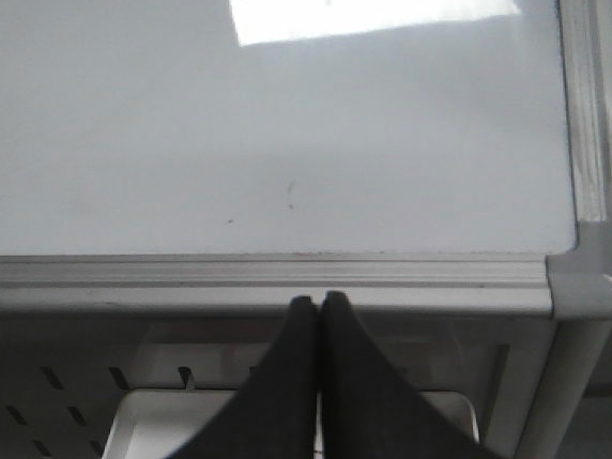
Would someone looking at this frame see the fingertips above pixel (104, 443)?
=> Yes.
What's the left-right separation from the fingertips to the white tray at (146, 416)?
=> Left 98 mm.
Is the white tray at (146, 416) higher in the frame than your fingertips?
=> No.
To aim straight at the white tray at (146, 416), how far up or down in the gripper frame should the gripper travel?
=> Down 155 mm.
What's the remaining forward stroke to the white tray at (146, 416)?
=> About 139 mm.
